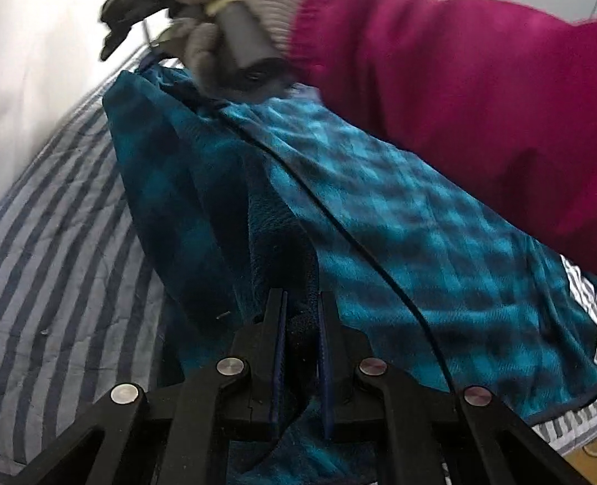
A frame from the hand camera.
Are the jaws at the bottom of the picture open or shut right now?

They are nearly closed, with only a narrow gap between them.

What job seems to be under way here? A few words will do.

Handling cloth, perhaps folding it

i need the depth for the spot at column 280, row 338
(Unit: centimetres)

roughly 9 cm

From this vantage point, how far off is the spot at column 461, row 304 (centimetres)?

roughly 29 cm

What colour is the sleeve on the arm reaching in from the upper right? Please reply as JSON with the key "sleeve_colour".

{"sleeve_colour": "magenta"}

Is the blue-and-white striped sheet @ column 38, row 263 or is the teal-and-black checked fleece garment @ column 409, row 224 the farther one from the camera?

the teal-and-black checked fleece garment

